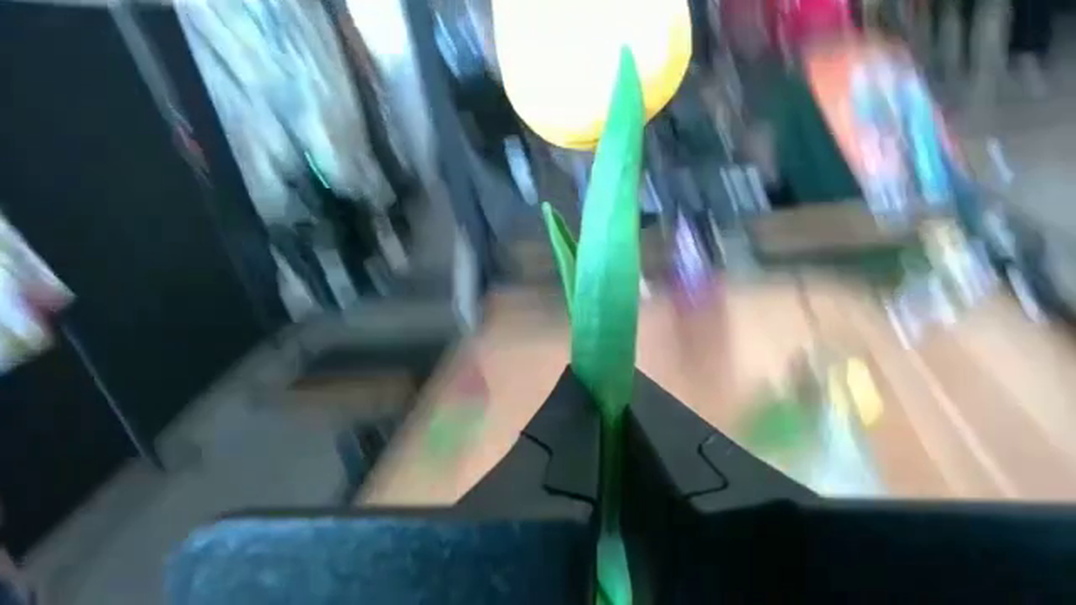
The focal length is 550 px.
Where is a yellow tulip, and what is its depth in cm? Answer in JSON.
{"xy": [562, 39], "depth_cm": 10.1}
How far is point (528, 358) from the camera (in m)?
0.740
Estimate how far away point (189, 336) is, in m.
2.516
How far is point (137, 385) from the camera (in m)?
2.262
